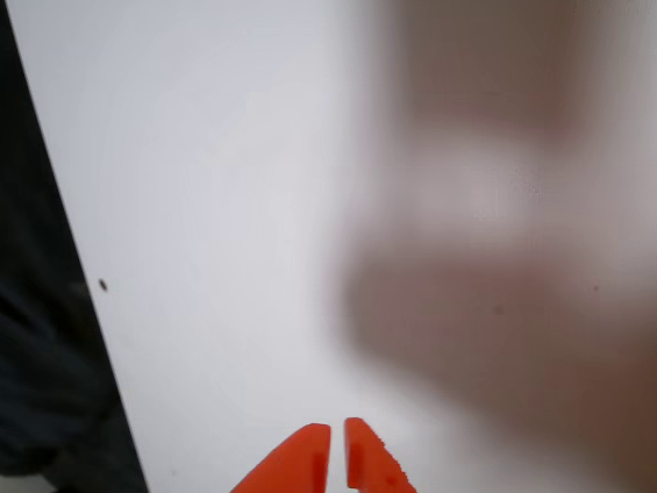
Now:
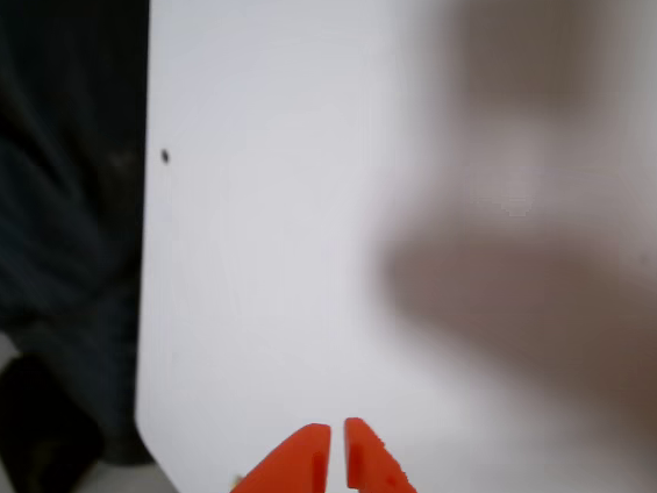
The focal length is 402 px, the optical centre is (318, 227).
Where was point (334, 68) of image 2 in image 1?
[209, 181]
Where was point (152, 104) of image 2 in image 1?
[79, 241]
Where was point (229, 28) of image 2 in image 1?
[116, 164]
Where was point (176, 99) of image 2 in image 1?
[95, 233]
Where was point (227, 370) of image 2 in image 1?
[222, 477]
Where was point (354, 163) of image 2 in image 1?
[255, 261]
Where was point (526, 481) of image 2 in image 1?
out of view
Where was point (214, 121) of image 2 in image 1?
[132, 247]
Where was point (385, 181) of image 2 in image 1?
[287, 272]
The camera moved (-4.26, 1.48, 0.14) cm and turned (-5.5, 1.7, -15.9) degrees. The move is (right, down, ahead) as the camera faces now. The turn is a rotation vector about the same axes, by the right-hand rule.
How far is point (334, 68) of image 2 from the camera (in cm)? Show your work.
In image 1: (209, 181)
Lens distortion: small
Corrected for the turn = (209, 181) rotated by (5.5, -1.7, 15.9) degrees = (217, 111)
Disparity in x = 217 - 334 = -117 px
Pixels from centre = 217 - 318 = -101 px
Depth = (focal length · move right - pixels from centre · move ahead) / disparity = (402 · (-4.26) - (-101) · 0.14) / (-117) = (-1712.52 - (-14.14)) / (-117) = -1698.38 / (-117) = 14.5 cm
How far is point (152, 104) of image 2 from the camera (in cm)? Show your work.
In image 1: (79, 241)
Lens distortion: small
Corrected for the turn = (79, 241) rotated by (5.5, -1.7, 15.9) degrees = (71, 133)
Disparity in x = 71 - 152 = -81 px
Pixels from centre = 71 - 318 = -247 px
Depth = (focal length · move right - pixels from centre · move ahead) / disparity = (402 · (-4.26) - (-247) · 0.14) / (-81) = (-1712.52 - (-34.58)) / (-81) = -1677.94 / (-81) = 20.7 cm
